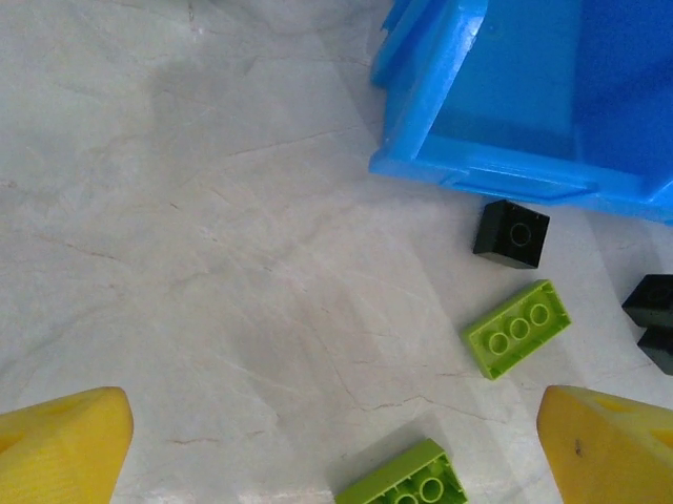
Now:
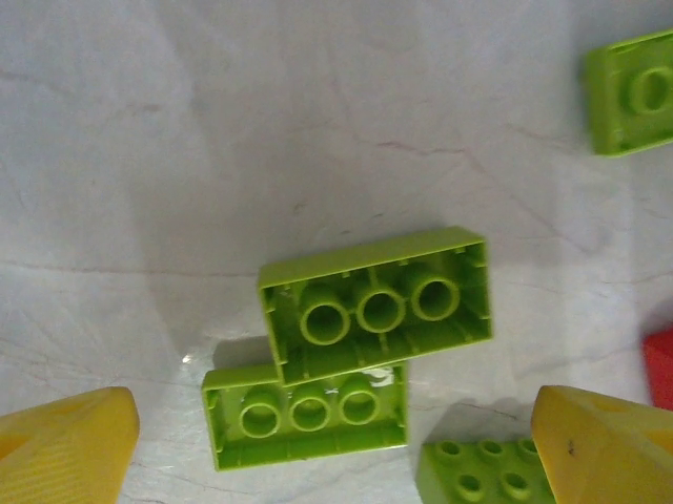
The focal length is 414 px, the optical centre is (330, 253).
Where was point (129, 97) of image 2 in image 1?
[246, 430]
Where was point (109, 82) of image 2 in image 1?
[235, 426]
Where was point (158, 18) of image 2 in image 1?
[253, 388]
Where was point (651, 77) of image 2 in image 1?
[495, 336]
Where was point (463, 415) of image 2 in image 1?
out of view
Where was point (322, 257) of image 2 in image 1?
[364, 480]
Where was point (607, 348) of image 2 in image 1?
[540, 472]
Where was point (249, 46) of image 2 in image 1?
[299, 385]
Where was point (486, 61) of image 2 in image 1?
[415, 349]
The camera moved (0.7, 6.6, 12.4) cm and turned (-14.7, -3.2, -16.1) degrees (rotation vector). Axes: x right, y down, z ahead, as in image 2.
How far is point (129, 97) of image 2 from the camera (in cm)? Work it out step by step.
Match in image 1: (246, 430)
Lens distortion: small
Corrected for the turn = (246, 430) rotated by (14.7, 3.2, 16.1) degrees = (246, 290)
Shift in y = 290 − 97 = 193 px
Pixels from centre = 290 − 253 = 37 px
Depth = (focal length × move down − pixels from centre × move ahead) / shift = (414 × 6.6 − 37 × 12.4) / 193 = (2732.4 − 458.8) / 193 = 2273.6 / 193 = 11.8 cm
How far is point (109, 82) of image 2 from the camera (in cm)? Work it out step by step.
Match in image 1: (235, 426)
Lens distortion: small
Corrected for the turn = (235, 426) rotated by (14.7, 3.2, 16.1) degrees = (237, 284)
Shift in y = 284 − 82 = 202 px
Pixels from centre = 284 − 253 = 31 px
Depth = (focal length × move down − pixels from centre × move ahead) / shift = (414 × 6.6 − 31 × 12.4) / 202 = (2732.4 − 384.4) / 202 = 2348 / 202 = 11.6 cm
